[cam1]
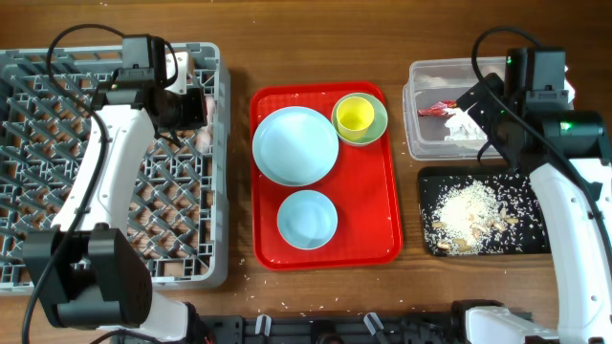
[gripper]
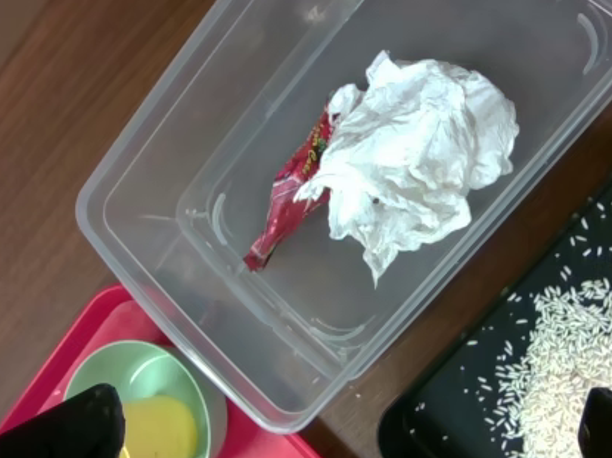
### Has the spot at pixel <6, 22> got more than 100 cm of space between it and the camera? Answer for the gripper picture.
No

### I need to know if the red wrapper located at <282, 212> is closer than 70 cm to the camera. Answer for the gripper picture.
Yes

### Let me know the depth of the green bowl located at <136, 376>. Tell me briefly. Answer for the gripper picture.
Roughly 36.2 cm.

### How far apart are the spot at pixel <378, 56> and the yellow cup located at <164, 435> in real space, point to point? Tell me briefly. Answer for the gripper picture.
My estimate is 28.0 cm.

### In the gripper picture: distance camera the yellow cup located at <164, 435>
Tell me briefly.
Depth: 31.4 cm.

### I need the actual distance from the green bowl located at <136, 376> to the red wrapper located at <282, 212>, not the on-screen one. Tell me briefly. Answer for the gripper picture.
About 16.4 cm apart.

